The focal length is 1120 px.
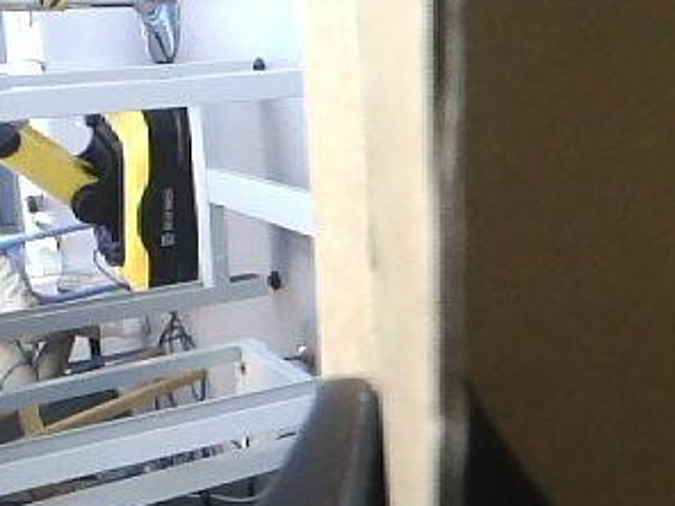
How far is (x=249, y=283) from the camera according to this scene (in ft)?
14.78

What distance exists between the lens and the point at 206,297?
466.4 centimetres

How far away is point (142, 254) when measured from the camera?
15.069 feet

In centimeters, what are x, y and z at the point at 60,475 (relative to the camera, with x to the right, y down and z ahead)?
(-63.6, 50.9, 269.6)

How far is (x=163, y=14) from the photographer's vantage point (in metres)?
3.92

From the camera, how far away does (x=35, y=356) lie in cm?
469.0

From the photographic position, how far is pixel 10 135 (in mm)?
4626

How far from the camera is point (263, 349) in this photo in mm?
4494

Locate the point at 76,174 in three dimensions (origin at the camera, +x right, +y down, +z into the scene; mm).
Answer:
(-1078, -329, 4713)

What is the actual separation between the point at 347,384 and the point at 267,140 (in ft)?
11.79

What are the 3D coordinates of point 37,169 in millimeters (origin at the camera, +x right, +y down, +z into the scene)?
(-1229, -346, 4690)

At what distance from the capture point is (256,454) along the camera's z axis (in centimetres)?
344.0

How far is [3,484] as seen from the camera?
2597 mm
